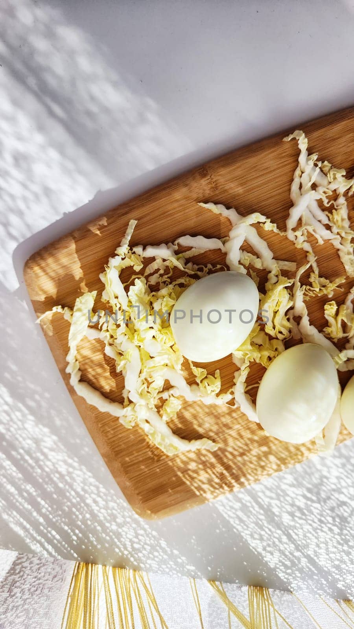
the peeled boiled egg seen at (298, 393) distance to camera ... 250 mm
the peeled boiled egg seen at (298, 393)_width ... 41 mm
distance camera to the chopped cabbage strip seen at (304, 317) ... 278 mm
